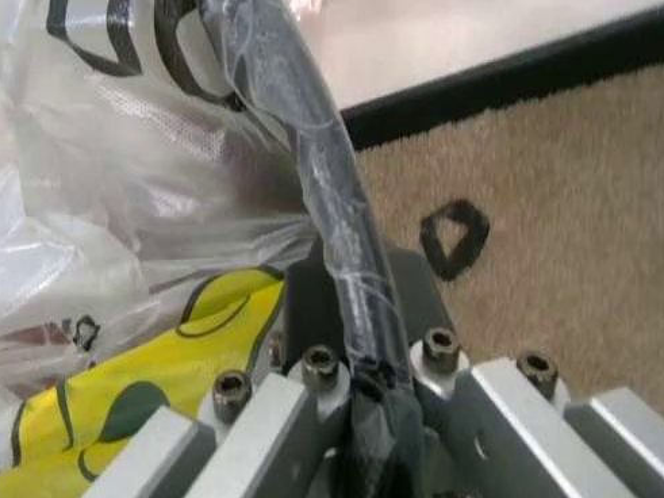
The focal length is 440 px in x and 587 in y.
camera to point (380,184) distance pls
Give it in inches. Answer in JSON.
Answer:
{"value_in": 19.3}
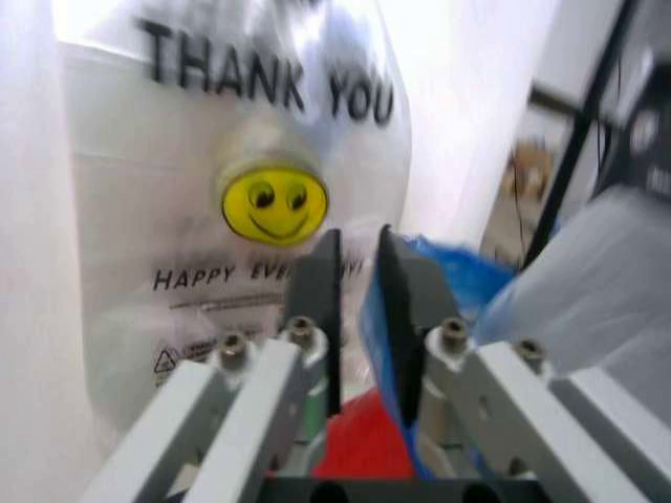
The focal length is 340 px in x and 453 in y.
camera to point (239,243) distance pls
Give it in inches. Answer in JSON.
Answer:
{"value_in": 12.5}
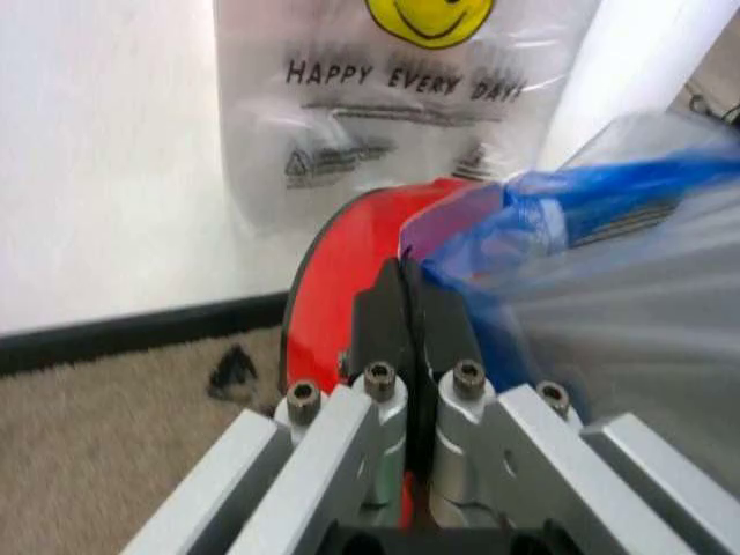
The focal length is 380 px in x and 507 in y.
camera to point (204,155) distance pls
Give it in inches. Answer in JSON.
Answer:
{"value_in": 13.6}
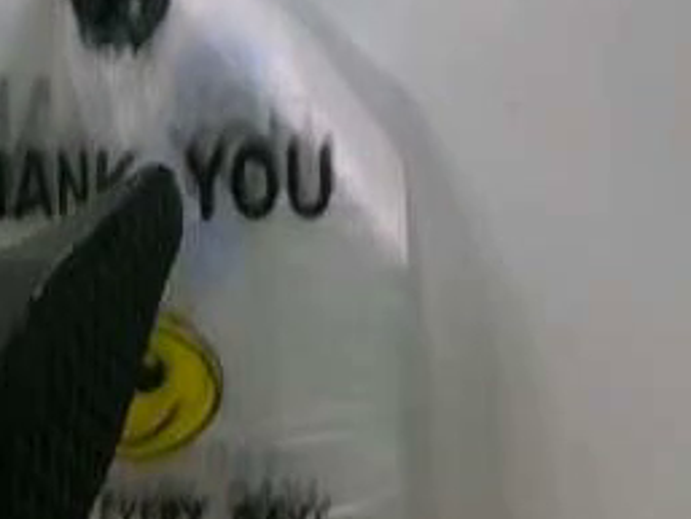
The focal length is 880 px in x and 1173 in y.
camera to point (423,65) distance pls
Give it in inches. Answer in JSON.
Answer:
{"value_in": 19.0}
